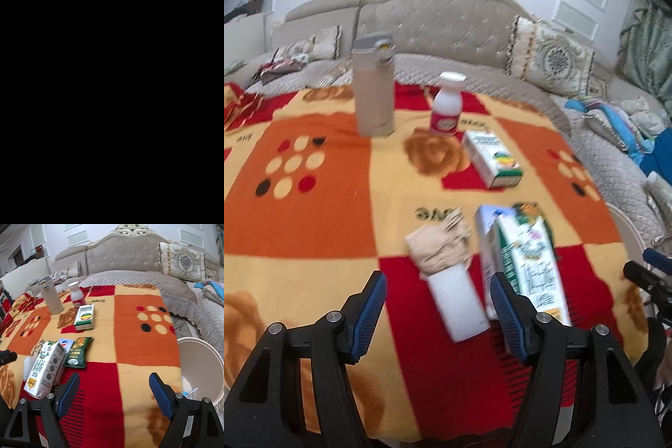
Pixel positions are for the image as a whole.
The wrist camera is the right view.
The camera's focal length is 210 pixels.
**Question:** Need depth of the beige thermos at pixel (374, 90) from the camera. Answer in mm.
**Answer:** 245 millimetres.

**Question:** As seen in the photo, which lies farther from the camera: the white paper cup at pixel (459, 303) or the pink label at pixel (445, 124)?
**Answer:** The pink label.

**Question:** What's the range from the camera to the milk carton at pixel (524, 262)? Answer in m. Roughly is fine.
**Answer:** 0.16 metres.

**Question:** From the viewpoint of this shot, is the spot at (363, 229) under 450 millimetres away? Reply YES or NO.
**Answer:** YES.

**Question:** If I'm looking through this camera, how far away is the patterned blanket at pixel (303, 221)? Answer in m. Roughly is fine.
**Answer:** 0.21 metres.

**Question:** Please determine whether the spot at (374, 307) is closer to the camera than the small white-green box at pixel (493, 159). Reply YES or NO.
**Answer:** YES.

